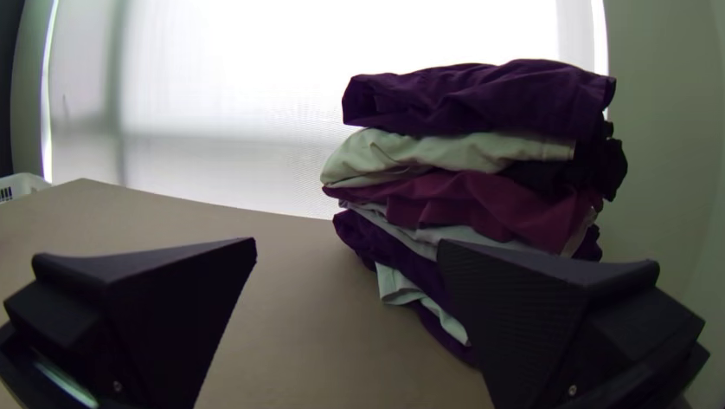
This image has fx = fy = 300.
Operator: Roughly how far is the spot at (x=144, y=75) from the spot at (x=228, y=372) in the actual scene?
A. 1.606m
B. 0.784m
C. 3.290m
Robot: B. 0.784m
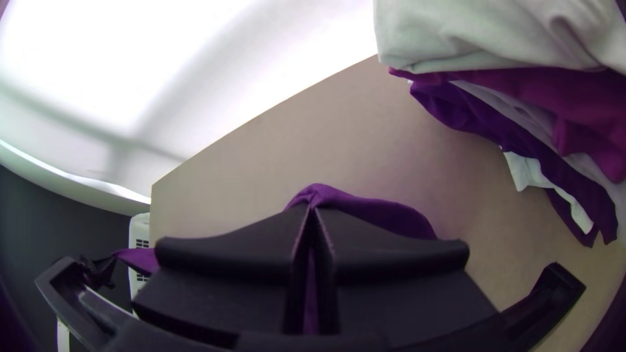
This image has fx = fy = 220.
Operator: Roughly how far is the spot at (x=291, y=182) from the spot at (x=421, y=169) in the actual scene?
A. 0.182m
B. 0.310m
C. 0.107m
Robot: A. 0.182m
